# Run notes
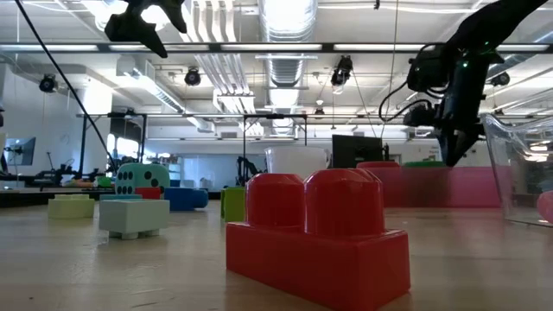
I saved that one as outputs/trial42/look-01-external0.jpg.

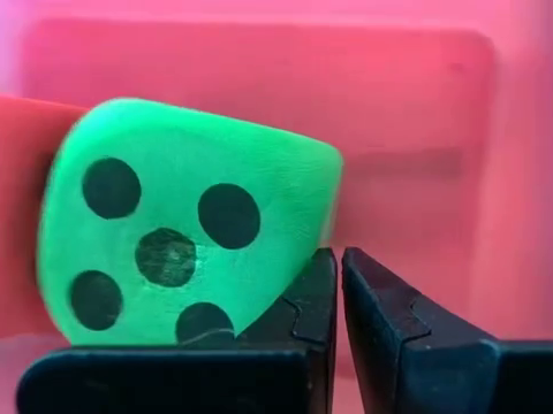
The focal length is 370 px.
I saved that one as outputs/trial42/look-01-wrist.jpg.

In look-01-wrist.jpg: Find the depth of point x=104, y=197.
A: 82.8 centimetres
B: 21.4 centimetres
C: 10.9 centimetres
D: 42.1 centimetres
C
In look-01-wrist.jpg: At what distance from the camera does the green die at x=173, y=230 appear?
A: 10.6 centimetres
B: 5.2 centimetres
A
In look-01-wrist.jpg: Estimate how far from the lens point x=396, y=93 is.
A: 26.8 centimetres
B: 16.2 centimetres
B
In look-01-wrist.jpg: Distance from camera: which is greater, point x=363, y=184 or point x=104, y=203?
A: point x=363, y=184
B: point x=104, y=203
A
